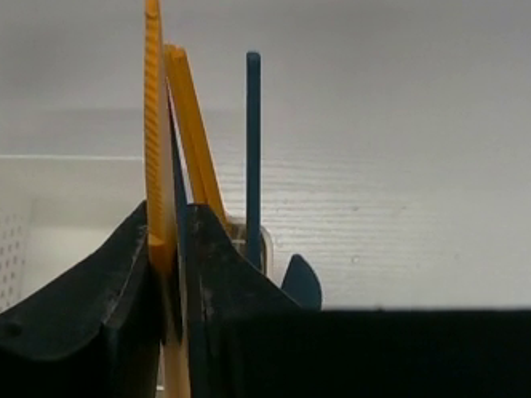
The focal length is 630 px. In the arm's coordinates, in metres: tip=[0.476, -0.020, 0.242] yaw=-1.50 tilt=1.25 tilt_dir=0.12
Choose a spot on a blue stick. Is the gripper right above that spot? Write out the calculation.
Blue stick: at (250, 151)
Where the gripper would land: (254, 310)
Error right in the picture ≈ 0.001 m
Error up in the picture ≈ 0.094 m
Picture right, in the arm's axes = (cos(yaw), sin(yaw)) = (cos(-1.50), sin(-1.50)) = (0.071, -0.997)
Picture up, in the arm's axes = (-sin(yaw), cos(yaw)) = (0.997, 0.071)
Move = error right × picture right + error up × picture up = 0.001 × (0.071, -0.997) + 0.094 × (0.997, 0.071) = (0.094, 0.006) m
New position = tip + move = (0.476, -0.020) + (0.094, 0.006) = (0.570, -0.014) m
Distance to move = √(0.094² + 0.006²) = 0.094 m
Lined up (within 0.02 m)? 0.094 ≥ 0.02, so no
